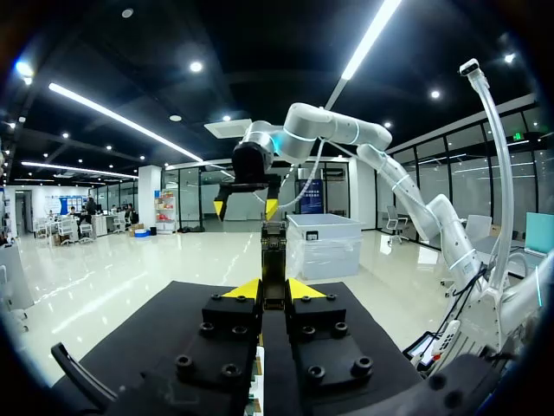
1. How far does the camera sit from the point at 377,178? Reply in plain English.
From the lens, the point at 377,178 is about 5.26 metres away.
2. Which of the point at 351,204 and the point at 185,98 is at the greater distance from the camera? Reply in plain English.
Between the point at 351,204 and the point at 185,98, the object deeper in the scene is the point at 351,204.
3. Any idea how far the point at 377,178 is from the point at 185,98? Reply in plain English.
A string stretched from the point at 377,178 to the point at 185,98 would measure 5.65 metres.
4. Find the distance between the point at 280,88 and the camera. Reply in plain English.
The point at 280,88 has a depth from the camera of 2.36 metres.
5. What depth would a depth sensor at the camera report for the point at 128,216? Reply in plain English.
The point at 128,216 is at a depth of 4.89 metres.
